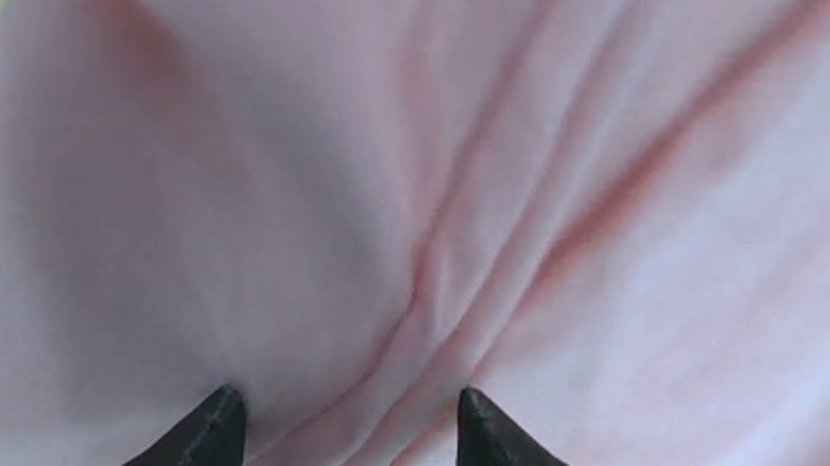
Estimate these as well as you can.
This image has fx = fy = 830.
Is the target, the pink cloth at (x=509, y=106), left or right of where the fingers are? right
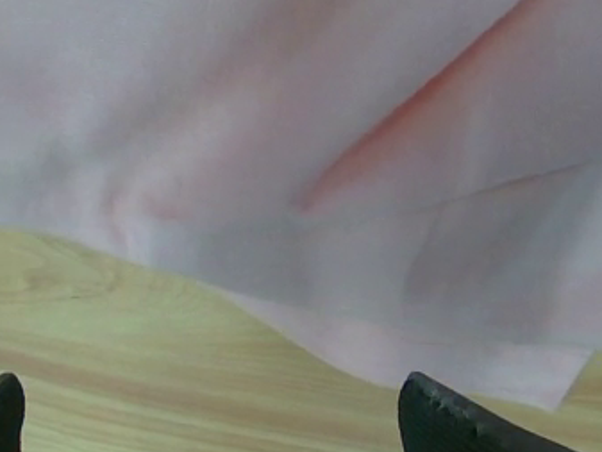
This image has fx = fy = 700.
Is the target, the pink shirt at (x=261, y=90), left or right of where the fingers are? right
